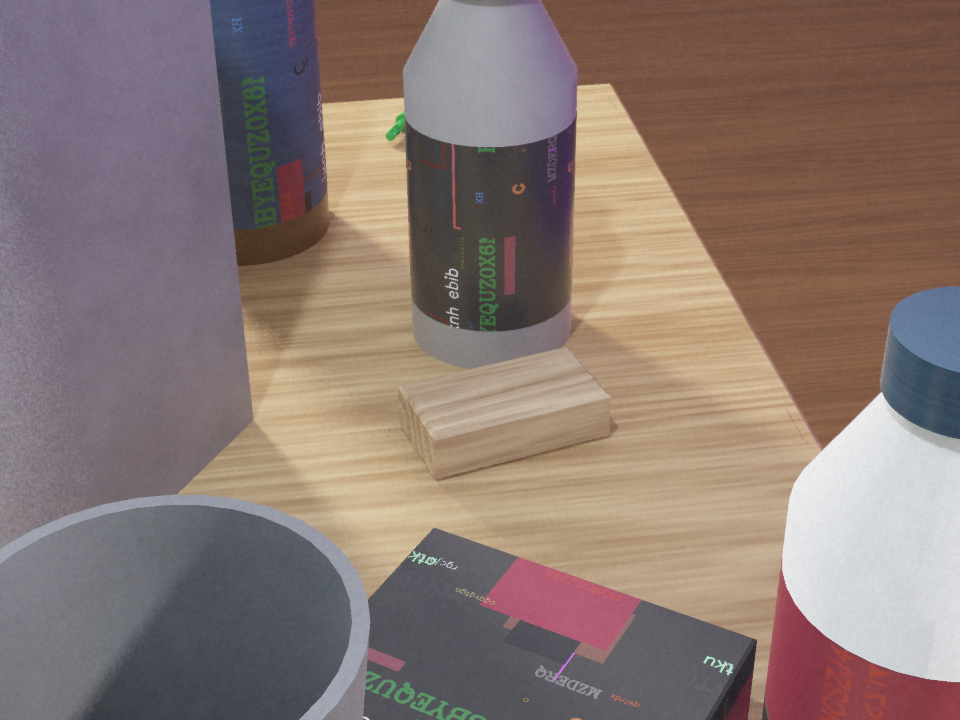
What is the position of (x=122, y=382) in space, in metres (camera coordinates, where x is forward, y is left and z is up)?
(0.420, 0.096, -0.006)

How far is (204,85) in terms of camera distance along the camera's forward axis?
42.4 cm

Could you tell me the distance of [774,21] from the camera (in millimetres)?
2522

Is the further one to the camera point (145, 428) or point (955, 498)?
point (145, 428)

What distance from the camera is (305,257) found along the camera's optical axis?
579 millimetres

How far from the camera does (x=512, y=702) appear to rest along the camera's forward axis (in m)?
0.347

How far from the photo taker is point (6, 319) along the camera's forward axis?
37.1cm

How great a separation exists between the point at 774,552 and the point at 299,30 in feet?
0.805

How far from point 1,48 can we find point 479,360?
207 millimetres

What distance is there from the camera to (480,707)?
34.6 centimetres

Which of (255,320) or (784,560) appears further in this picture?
(255,320)

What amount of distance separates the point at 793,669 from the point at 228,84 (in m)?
0.316

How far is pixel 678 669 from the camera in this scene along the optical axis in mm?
355

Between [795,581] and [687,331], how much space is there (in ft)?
0.805

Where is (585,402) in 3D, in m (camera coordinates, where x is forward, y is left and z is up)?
(0.469, -0.032, -0.013)

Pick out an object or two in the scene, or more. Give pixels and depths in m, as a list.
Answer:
- block (503, 412): 0.463 m

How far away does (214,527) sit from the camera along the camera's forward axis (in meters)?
0.285

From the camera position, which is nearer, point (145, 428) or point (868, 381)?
point (145, 428)
